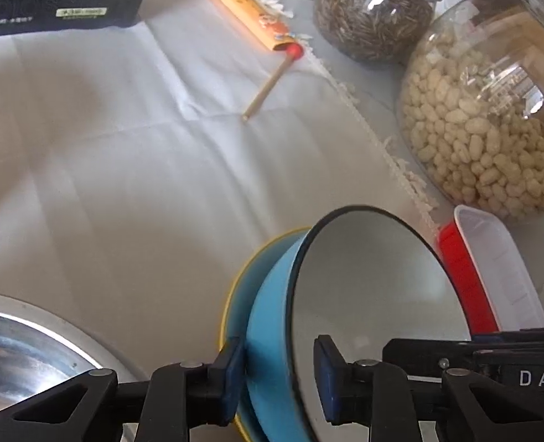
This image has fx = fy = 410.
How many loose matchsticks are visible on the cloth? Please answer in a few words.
One matchstick
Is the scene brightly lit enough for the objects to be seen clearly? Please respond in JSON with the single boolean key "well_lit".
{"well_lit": true}
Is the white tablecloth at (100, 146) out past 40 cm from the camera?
no
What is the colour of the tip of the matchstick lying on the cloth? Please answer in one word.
Red
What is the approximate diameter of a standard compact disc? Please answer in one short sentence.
A standard compact disc is 12 centimetres in diameter.
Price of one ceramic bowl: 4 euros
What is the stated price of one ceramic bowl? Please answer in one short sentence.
The stated price of one ceramic bowl is 4 euros.
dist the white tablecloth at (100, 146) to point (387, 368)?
approx. 25.0 cm
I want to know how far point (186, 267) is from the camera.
approx. 25.5 cm
